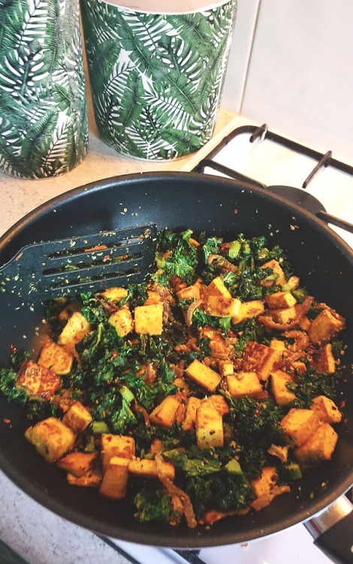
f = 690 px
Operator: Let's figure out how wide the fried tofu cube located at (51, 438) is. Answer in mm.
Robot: 26 millimetres
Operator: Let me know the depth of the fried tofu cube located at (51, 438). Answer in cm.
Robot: 42.9 centimetres
